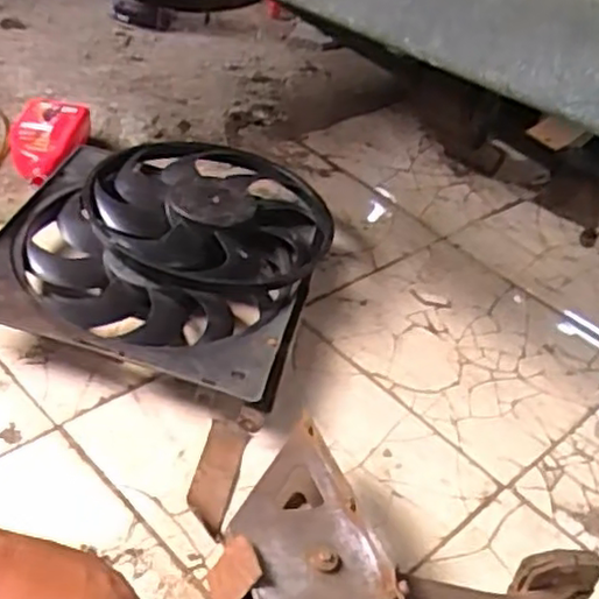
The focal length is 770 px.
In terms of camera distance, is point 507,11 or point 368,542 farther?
point 368,542

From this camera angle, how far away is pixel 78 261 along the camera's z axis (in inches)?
41.43

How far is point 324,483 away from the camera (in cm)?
83.1

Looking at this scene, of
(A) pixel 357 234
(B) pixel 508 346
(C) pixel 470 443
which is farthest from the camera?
(A) pixel 357 234

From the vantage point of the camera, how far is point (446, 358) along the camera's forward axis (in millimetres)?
1128

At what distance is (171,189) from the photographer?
1133mm

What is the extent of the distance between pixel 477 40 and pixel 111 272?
1.937ft

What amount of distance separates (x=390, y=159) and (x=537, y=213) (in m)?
0.29

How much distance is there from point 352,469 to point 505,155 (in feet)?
1.37

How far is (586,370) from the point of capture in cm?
115.8

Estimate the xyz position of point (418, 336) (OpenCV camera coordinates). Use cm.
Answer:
(17.7, 5.5, 115.1)

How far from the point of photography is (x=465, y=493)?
0.95m

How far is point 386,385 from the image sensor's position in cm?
106.8

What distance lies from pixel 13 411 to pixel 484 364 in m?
0.65

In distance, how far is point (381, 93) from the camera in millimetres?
1635

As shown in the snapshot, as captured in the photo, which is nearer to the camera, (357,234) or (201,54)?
(357,234)

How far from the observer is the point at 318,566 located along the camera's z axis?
29.67 inches

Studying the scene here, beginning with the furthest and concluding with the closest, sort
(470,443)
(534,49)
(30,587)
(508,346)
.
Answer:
(508,346) → (470,443) → (534,49) → (30,587)

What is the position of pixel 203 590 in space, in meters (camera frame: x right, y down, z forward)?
(-0.099, 0.300, 0.779)

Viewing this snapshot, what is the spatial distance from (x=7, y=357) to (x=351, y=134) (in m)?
0.83

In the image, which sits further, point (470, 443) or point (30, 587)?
point (470, 443)

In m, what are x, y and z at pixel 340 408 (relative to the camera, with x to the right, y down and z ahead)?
(0.054, 0.143, 1.008)

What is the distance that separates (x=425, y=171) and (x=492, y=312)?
0.38 m
